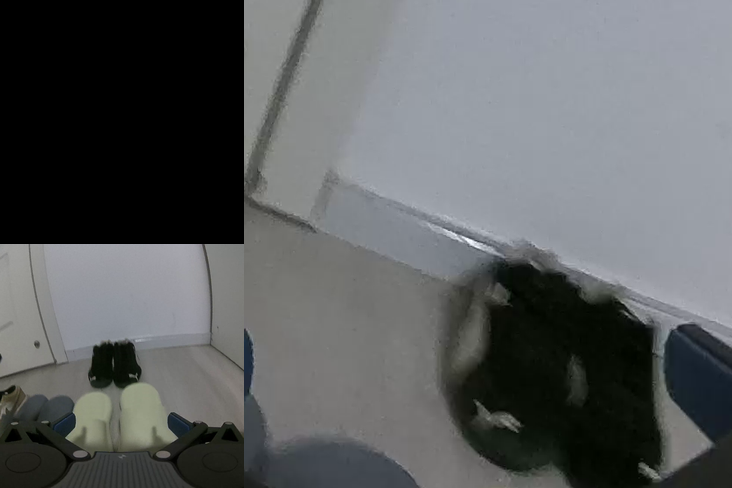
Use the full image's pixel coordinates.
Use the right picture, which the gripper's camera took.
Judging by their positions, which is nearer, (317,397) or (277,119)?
(317,397)

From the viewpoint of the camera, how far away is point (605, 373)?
559 millimetres

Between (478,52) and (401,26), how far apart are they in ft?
0.26

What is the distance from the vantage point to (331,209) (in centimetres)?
64.7

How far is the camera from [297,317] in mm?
513

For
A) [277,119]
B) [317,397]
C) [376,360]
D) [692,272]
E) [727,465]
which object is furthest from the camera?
[692,272]

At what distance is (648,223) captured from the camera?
2.255 feet

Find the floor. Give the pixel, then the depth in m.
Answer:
[328, 289], 0.576 m

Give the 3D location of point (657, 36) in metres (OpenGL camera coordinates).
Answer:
(0.169, 0.201, -0.604)

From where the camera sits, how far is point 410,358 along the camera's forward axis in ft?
1.77

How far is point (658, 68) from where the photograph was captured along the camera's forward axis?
618 mm

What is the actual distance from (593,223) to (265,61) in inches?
14.65

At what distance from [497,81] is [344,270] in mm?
234

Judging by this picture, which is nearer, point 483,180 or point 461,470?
point 461,470

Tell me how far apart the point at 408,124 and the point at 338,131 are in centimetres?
6.9

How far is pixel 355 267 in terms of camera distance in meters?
0.63

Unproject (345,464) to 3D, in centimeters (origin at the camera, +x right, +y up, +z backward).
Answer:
(-7.7, -12.4, -34.1)

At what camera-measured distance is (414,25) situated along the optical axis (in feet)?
1.91
